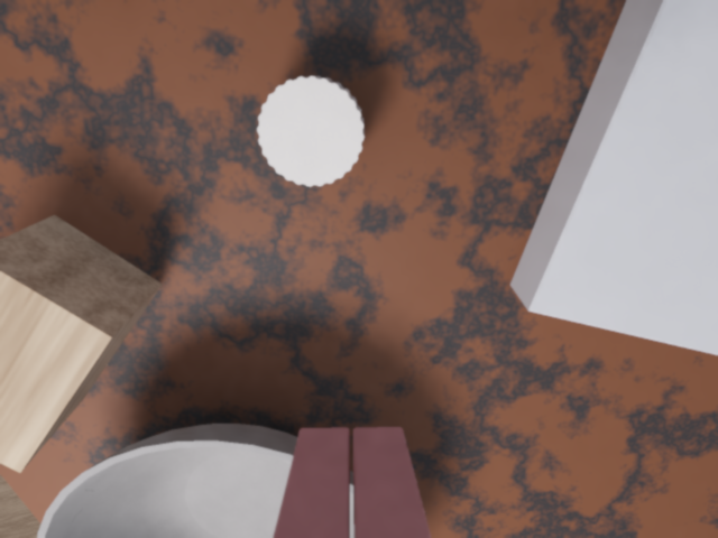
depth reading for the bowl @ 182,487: 24.7 cm
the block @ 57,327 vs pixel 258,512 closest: the block @ 57,327
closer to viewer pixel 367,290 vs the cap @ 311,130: the cap @ 311,130
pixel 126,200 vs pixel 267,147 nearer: pixel 267,147
